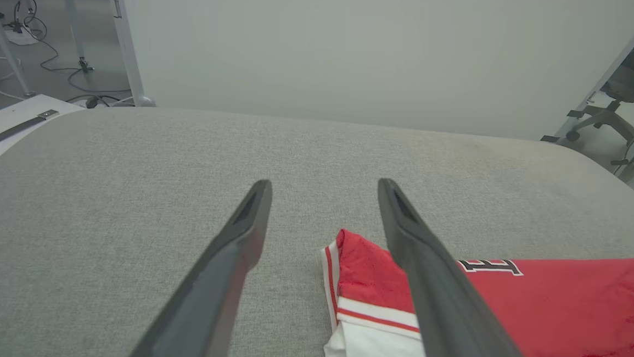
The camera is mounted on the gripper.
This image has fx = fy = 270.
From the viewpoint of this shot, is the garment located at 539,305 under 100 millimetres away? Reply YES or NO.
NO
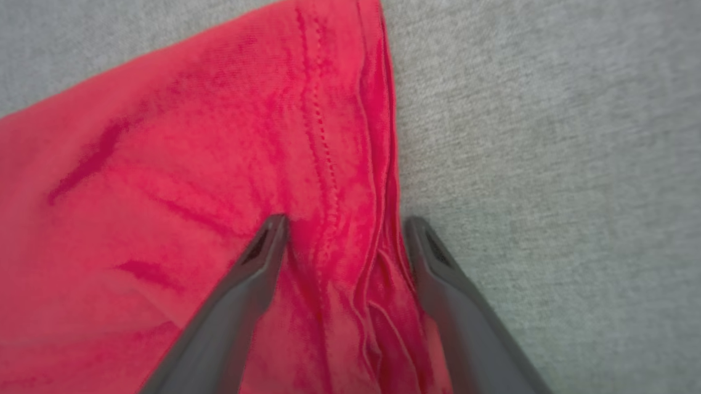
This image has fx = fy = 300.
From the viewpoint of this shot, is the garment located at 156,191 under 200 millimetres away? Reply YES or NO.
YES
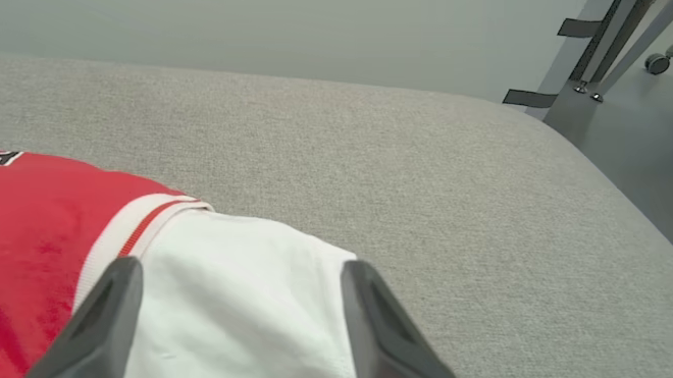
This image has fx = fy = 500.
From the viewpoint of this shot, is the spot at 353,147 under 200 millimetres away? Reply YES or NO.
NO
